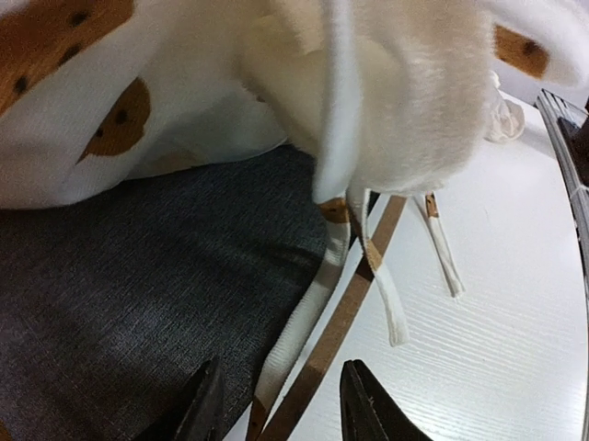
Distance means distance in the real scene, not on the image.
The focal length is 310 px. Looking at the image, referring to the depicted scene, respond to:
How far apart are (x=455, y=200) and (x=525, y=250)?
0.319 ft

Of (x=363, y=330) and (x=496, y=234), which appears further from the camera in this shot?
(x=496, y=234)

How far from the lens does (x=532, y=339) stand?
0.663ft

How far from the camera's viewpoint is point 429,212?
282 millimetres

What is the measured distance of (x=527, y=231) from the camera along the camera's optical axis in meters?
0.28

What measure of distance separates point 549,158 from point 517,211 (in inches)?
7.32

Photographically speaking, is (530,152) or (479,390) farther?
(530,152)

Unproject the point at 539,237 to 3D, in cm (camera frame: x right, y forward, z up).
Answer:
(28.4, 27.1, -2.5)

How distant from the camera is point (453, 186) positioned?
311 mm

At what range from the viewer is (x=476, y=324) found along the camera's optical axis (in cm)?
21.5

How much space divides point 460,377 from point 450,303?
63mm

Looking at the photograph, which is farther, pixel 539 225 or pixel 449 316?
pixel 539 225

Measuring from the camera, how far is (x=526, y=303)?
224mm

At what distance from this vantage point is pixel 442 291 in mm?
234

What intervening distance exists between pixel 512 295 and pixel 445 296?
0.07 meters

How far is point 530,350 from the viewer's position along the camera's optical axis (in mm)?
196

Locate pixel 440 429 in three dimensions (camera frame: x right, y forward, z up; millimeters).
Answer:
(109, 166, -151)
